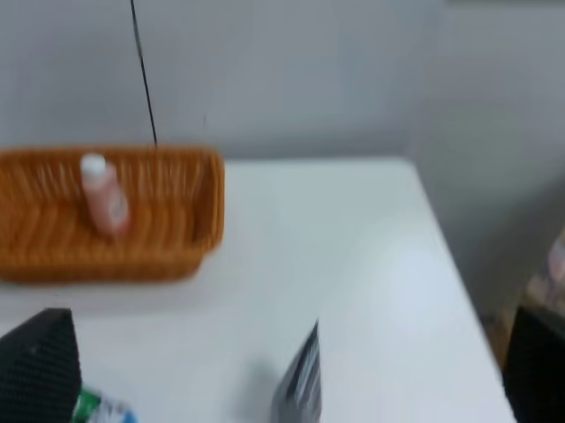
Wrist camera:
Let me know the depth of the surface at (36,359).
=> roughly 10.0 cm
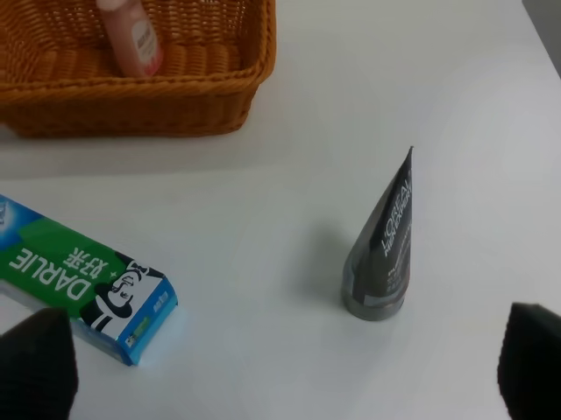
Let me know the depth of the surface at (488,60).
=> roughly 56.2 cm
